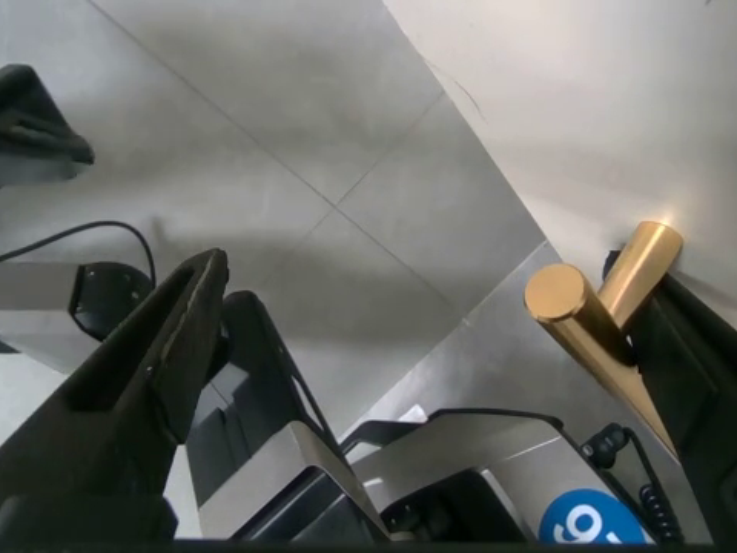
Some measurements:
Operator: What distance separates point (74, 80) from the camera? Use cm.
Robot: approx. 51.9 cm
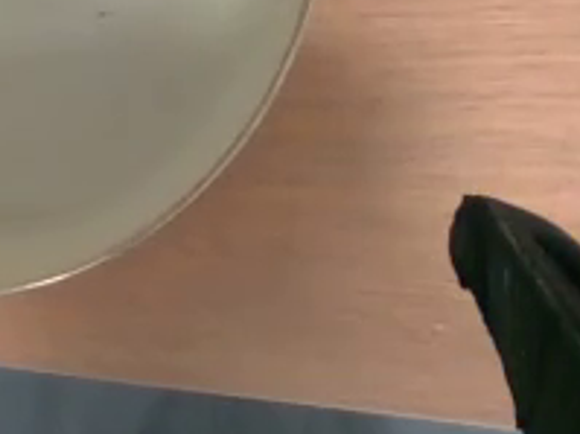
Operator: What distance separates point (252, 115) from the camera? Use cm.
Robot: approx. 19.8 cm
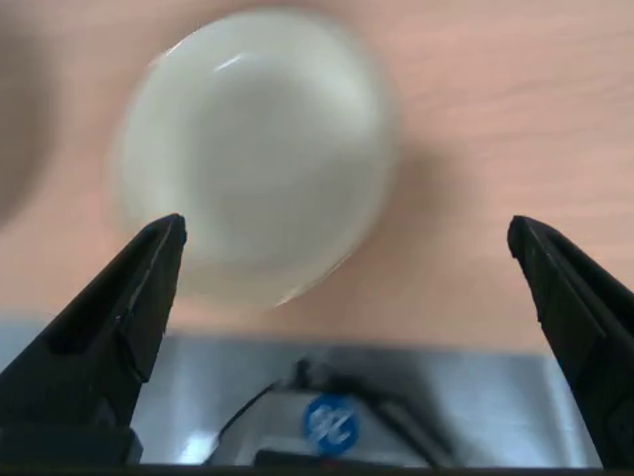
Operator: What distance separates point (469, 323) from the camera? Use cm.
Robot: approx. 18.9 cm
